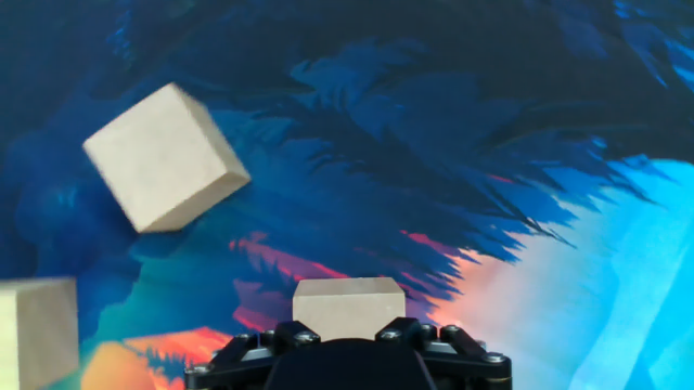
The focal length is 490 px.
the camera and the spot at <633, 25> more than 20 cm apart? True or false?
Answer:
True
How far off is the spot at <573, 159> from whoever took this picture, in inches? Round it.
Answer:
The camera is 13 in from the spot at <573, 159>.
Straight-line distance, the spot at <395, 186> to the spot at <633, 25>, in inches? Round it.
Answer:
I get 8 in.
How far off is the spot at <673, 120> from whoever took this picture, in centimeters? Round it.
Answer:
That's 33 cm.
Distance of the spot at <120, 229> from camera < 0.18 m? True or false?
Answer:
False
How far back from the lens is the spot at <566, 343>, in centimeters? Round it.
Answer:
I'd say 33 cm.
